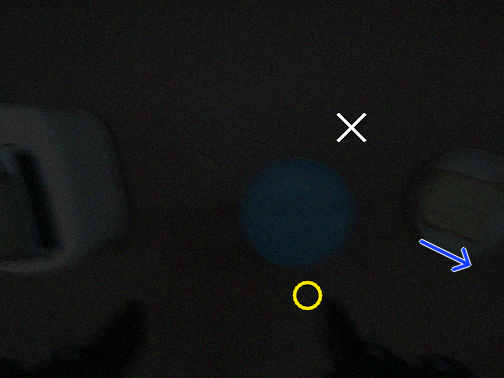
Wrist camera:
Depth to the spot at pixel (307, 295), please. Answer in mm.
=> About 597 mm from the camera.
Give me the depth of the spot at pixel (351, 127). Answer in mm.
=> Close to 542 mm.
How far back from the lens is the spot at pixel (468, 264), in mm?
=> It's about 593 mm away.
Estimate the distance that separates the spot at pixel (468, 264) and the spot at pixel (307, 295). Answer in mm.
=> They're about 323 mm apart.
